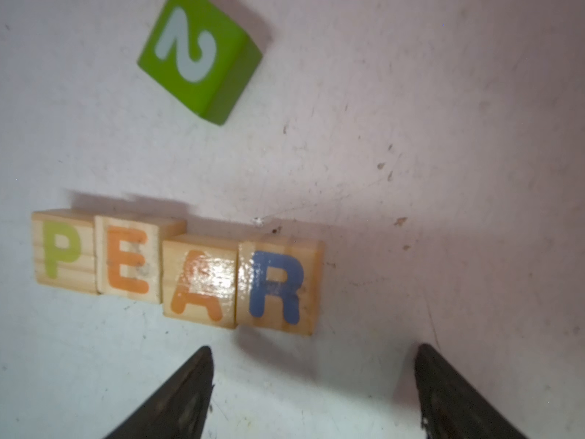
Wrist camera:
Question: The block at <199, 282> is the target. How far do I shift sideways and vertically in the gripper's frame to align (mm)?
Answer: left: 47 and up: 25

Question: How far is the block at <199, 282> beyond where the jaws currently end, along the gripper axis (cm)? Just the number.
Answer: 1.1

